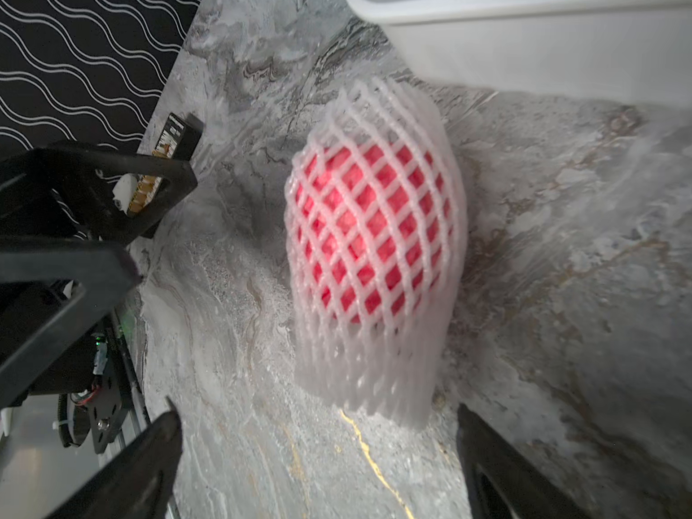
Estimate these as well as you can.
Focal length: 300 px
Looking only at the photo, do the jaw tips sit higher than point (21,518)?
Yes.
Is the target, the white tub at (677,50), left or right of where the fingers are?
Measured against the claw, the white tub at (677,50) lies right.
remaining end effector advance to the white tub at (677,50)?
Looking down the gripper's axis, the fingertips are behind the white tub at (677,50) by 3.9cm.
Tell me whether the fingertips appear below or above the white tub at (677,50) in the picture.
In the picture, the fingertips are below the white tub at (677,50).
